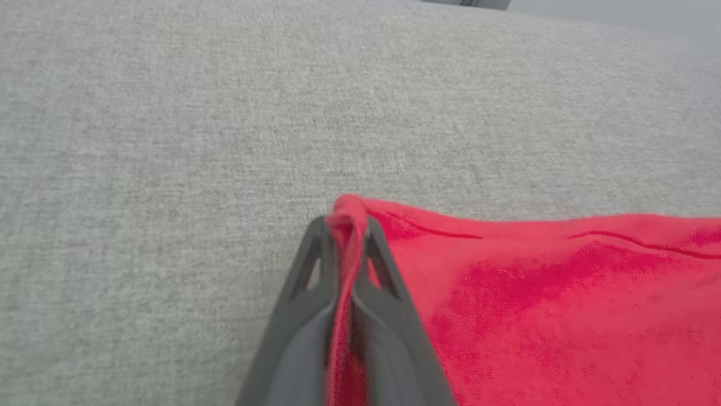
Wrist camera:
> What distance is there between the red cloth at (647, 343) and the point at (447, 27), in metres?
0.159 m
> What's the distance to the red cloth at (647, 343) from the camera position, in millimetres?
132 mm
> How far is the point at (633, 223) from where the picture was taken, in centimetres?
15.9 cm
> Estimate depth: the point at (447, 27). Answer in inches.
8.7 in
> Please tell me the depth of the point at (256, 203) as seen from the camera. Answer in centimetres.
13.6 cm
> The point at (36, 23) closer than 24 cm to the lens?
yes
